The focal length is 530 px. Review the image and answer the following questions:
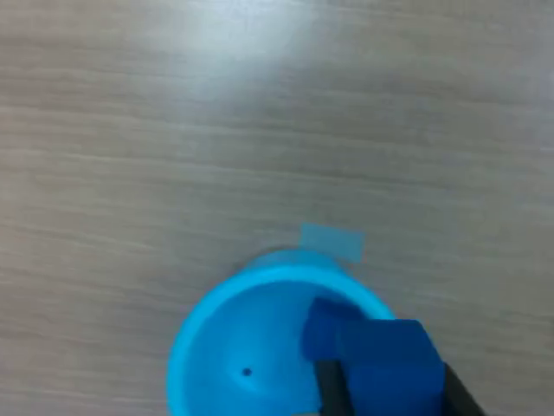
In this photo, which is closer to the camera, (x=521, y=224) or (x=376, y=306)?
(x=376, y=306)

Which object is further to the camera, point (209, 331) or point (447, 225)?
point (447, 225)

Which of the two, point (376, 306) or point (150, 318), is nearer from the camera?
point (376, 306)

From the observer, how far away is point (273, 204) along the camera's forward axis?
0.918ft

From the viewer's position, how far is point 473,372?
0.288m

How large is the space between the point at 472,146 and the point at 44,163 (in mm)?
223

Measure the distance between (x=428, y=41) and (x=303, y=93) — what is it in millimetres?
67

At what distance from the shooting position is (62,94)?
10.89 inches

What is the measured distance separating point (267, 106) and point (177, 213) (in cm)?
7.4

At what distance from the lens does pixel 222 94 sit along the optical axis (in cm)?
27.3

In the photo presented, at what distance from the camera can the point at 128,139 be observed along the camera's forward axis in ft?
0.913

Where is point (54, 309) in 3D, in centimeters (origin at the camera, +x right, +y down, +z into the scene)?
(-12.1, 5.5, 29.2)

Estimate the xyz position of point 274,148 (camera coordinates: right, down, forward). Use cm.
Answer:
(-0.1, -3.2, 27.6)

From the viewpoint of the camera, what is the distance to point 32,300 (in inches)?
11.47

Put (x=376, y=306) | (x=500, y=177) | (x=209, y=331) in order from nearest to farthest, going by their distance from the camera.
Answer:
1. (x=376, y=306)
2. (x=209, y=331)
3. (x=500, y=177)

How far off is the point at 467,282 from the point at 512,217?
0.134ft

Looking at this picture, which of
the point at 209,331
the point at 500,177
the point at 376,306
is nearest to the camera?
the point at 376,306

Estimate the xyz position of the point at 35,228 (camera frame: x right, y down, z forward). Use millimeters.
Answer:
(-129, 10, 286)

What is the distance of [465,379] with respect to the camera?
11.35 inches

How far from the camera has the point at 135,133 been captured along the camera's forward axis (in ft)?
0.911

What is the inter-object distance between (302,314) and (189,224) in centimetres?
7.7

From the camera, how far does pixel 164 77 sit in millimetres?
274

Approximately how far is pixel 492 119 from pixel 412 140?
1.60 inches
